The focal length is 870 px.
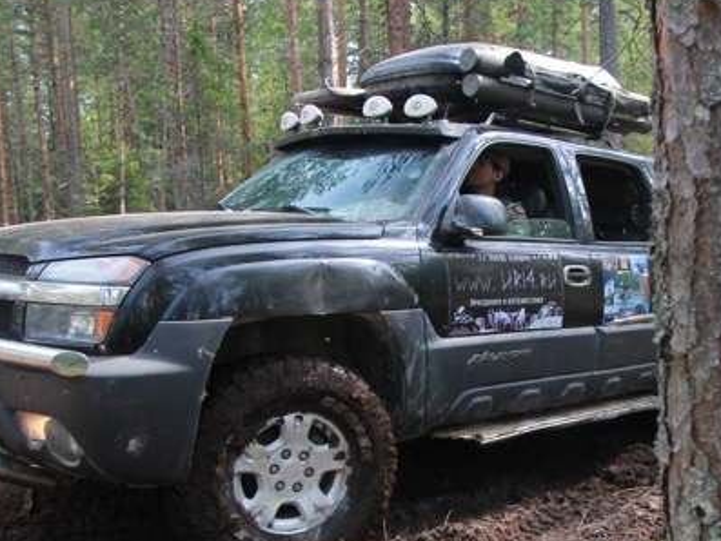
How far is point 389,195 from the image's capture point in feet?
14.9

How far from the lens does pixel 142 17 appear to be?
2649 cm

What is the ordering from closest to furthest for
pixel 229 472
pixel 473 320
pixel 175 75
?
pixel 229 472 → pixel 473 320 → pixel 175 75

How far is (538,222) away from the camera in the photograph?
495 cm

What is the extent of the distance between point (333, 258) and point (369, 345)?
19.3 inches

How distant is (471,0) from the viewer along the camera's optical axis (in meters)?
15.5

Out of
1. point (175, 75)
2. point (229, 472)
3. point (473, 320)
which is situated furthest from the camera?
point (175, 75)

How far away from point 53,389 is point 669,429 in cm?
235

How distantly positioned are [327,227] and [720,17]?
2634 millimetres

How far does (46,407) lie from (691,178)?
2504 millimetres

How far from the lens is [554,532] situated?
13.4 ft

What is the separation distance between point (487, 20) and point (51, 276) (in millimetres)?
16186

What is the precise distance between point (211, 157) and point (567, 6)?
1478cm

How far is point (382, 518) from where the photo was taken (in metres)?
3.99

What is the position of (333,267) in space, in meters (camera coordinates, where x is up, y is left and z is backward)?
(0.00, 0.11, -3.82)

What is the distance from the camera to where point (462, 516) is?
14.3 ft

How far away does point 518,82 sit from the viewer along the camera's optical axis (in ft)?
16.5

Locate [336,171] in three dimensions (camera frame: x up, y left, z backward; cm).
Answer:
(53, 11, -489)

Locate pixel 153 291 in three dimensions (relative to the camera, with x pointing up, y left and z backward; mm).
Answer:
(-89, 773, -3410)

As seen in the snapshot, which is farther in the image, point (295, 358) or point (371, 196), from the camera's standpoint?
point (371, 196)

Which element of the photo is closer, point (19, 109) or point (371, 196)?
point (371, 196)

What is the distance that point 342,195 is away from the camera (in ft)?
15.4

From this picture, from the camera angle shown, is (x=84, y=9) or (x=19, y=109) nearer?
(x=84, y=9)
